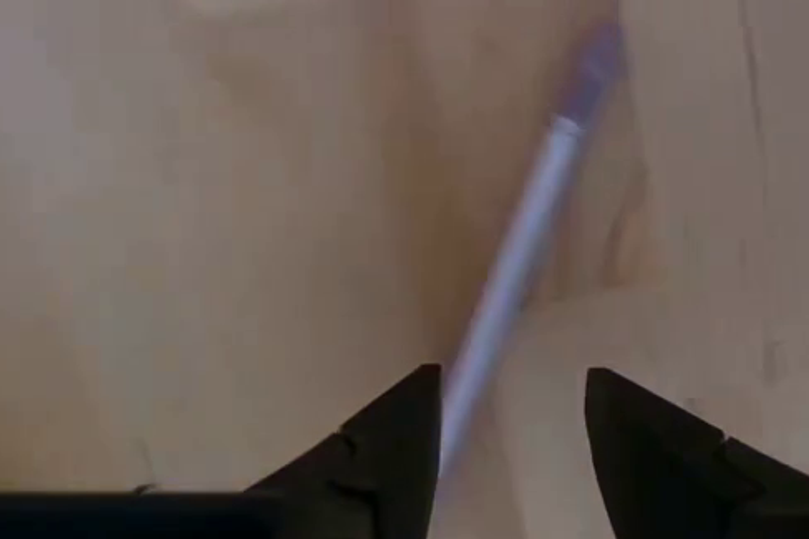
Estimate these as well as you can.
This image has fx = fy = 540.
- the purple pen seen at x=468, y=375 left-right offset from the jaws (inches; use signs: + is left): 0.5
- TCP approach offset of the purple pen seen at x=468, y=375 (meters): 0.022
